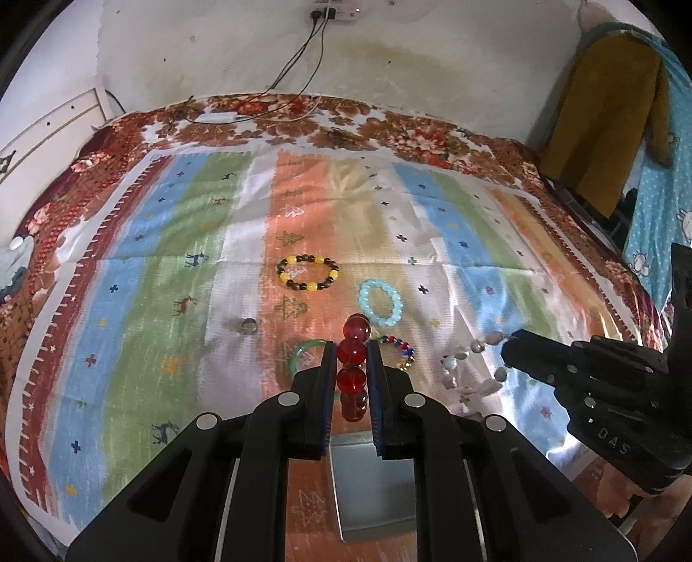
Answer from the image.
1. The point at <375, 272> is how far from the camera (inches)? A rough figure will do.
15 inches
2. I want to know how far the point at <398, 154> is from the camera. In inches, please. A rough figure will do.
29 inches
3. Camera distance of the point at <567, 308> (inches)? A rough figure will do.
18 inches
